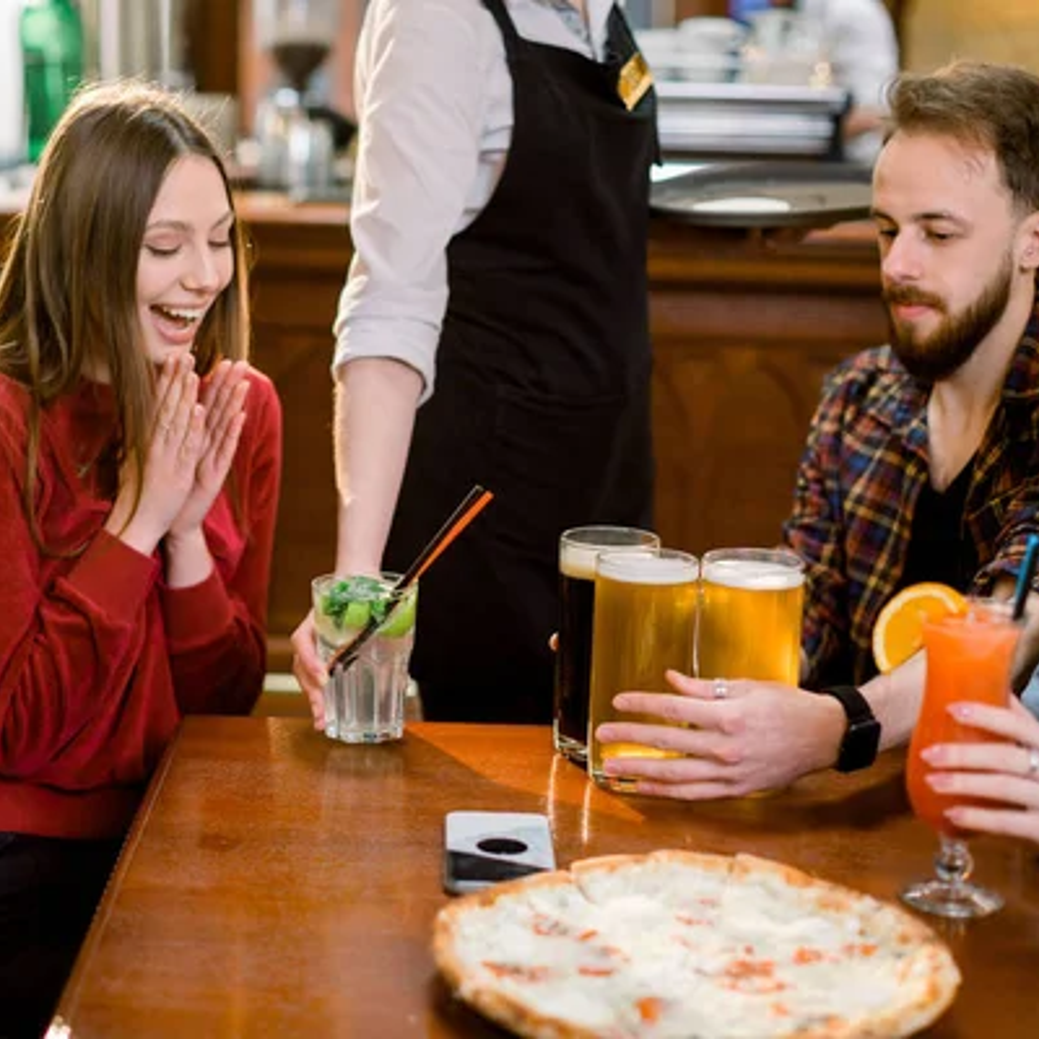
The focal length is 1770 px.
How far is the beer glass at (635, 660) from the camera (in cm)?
149.0
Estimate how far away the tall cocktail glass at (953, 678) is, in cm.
125.8
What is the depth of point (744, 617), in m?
1.504
